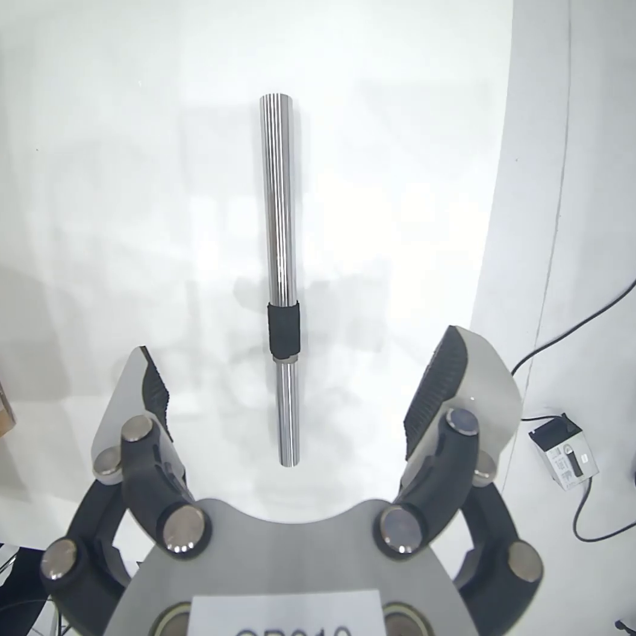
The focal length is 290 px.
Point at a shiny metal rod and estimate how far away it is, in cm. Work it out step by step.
Position in the image: (282, 241)
Opposite edges: (275, 94), (289, 466)
Apparent size = √((289 − 275)² + (466 − 94)²) = 372 px
Physical size ≈ 23.3 cm
Distance from the camera = focal length × physical size / apparent size = 290 × 23.3 / 372 = 18.2 cm
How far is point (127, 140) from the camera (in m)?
0.16
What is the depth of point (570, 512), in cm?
92.1
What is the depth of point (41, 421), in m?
0.23
